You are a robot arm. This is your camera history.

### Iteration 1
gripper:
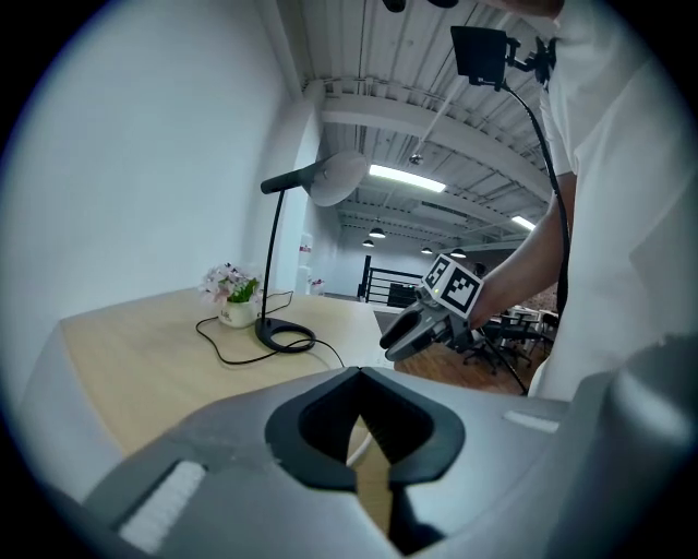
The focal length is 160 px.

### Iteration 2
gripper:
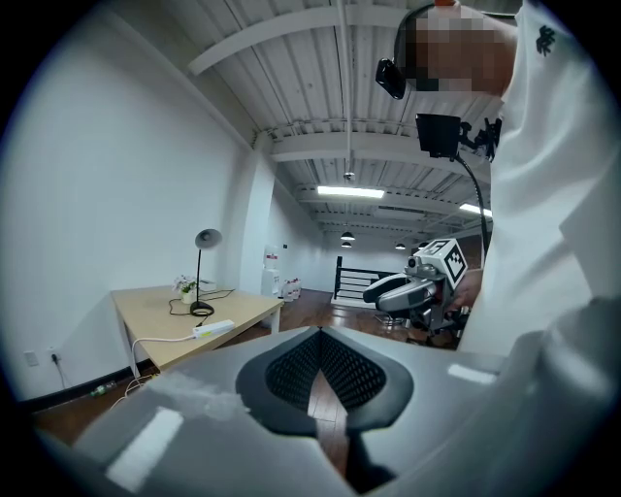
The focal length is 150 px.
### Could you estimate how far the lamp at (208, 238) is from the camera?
It's about 71cm away.

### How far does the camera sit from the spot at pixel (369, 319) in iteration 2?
Maybe 260cm.

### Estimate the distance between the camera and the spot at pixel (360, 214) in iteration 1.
I'd estimate 445cm.

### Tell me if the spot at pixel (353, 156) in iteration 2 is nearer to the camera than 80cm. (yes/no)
no

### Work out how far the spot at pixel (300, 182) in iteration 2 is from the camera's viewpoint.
Estimated at 323cm.

